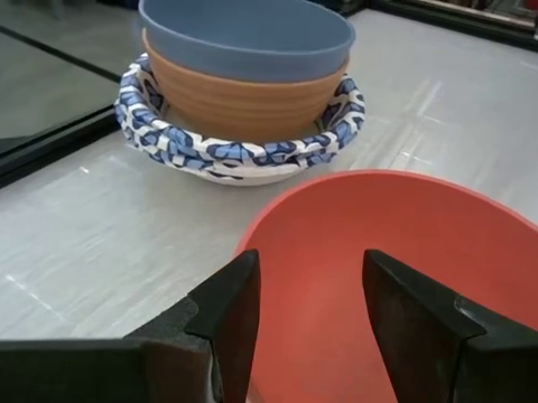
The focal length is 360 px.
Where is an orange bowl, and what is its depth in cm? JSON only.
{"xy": [238, 111], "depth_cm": 23.6}
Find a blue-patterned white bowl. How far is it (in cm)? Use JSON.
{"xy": [233, 162], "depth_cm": 22.9}
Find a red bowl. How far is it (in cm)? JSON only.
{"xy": [402, 213], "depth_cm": 21.1}
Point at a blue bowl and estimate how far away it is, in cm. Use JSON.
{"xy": [260, 40], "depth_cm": 32.2}
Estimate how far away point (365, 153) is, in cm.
34.8
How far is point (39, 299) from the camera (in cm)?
21.4
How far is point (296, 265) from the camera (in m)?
0.20
